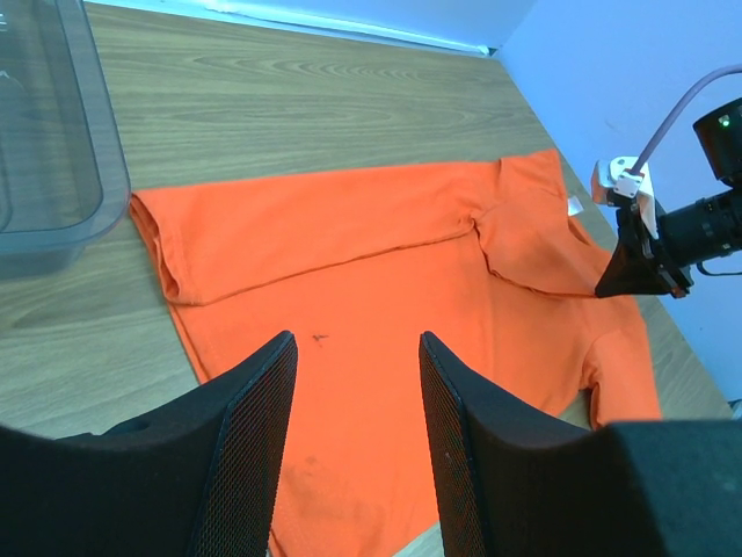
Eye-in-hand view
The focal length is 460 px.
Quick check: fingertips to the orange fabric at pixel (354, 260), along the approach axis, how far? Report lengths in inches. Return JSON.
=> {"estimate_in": 8.5}
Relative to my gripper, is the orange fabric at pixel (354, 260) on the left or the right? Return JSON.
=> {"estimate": "left"}
